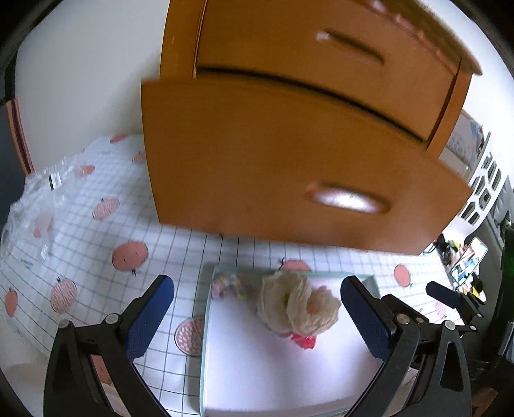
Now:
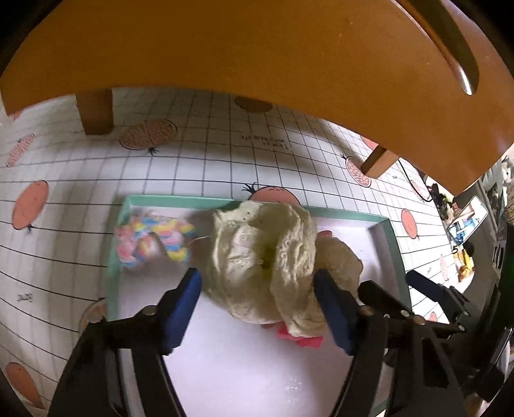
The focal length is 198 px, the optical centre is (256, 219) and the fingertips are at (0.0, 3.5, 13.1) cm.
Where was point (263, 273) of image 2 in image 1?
[284, 305]
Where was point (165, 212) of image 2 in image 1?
[237, 274]
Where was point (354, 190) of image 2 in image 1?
[353, 257]
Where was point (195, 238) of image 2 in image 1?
[250, 288]
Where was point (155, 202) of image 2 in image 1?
[229, 269]
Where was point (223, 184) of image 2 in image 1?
[265, 259]
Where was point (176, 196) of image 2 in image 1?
[239, 266]
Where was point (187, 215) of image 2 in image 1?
[246, 276]
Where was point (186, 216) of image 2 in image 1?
[246, 277]
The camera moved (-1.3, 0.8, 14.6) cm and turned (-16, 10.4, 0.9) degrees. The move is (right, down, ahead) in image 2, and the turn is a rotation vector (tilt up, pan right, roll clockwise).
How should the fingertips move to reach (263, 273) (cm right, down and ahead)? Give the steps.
In image 1: (284, 305)
Lens distortion: too large to triangulate
Depth by eye ≈ 12.2 cm
Right of the camera = (x − centre x) × depth / focal length = (263 − 256) × 12.2 / 198 = 0.4 cm
Down from the camera = (y − centre y) × depth / focal length = (273 − 219) × 12.2 / 198 = 3.3 cm
Offset = (right, down, depth) − fingertips = (0.4, 3.3, 12.2) − (0.0, 3.5, 13.1) = (0.4, -0.2, -0.9) cm
Is that point where the fingertips would close? yes
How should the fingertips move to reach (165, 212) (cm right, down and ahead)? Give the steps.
In image 1: (237, 274)
Lens distortion: too large to triangulate
Depth by eye ≈ 14.3 cm
Right of the camera ≈ -7.0 cm
Down from the camera ≈ -0.6 cm
Offset = (right, down, depth) − fingertips = (-7.0, -0.6, 14.3) − (0.0, 3.5, 13.1) = (-7.0, -4.1, 1.2) cm
Is that point where the fingertips would close? no
